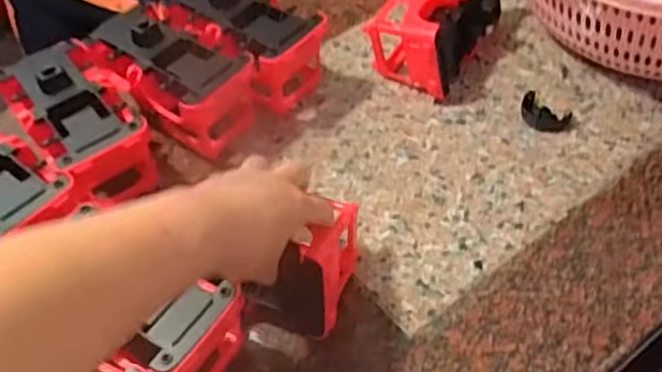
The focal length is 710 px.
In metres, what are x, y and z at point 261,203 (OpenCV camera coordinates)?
(-0.041, 0.010, 0.426)

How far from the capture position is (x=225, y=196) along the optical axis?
1.304 feet

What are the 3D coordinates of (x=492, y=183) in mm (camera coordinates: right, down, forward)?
(143, -2, 626)

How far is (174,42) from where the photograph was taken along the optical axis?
65.9cm

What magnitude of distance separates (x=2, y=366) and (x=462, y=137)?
0.497 m

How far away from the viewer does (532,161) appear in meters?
0.638

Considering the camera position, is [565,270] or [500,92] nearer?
[565,270]

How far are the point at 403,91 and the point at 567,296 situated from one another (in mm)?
273

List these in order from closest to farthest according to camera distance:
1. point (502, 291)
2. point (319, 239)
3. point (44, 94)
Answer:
1. point (319, 239)
2. point (502, 291)
3. point (44, 94)

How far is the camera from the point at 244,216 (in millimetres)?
408

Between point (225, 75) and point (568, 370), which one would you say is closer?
point (568, 370)

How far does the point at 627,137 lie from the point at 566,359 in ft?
0.787

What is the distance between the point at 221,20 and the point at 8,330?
0.486 metres

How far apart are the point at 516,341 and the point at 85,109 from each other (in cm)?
40.6

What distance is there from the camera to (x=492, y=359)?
517mm

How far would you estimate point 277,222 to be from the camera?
44.2cm

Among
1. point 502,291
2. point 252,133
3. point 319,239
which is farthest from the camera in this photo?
point 252,133

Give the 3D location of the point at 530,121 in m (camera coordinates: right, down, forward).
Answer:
(0.190, -0.061, 0.667)

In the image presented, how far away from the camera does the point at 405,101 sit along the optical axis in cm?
70.8

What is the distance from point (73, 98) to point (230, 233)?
0.302 metres

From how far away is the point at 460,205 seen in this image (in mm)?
615

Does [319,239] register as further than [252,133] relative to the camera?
No

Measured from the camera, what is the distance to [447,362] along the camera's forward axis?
0.520 meters
